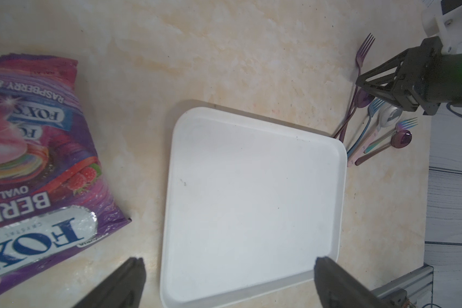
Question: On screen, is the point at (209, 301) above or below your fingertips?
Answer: below

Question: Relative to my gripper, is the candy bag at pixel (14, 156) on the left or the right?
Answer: left

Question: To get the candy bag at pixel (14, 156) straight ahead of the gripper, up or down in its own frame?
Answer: up

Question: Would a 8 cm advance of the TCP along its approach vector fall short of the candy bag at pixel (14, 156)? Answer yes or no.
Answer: no

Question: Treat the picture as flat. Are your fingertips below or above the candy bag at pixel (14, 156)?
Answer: below

